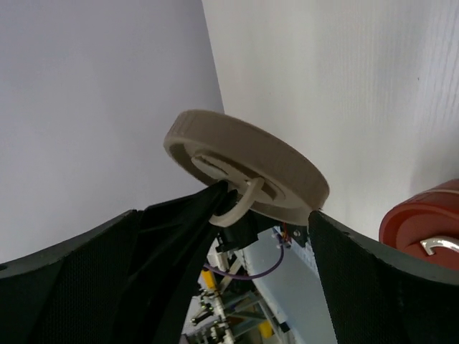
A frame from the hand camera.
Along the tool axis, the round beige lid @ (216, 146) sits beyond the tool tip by 1.9 cm.
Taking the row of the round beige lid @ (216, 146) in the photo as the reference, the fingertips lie below it.
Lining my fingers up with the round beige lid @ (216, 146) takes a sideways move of 0.3 cm to the left.
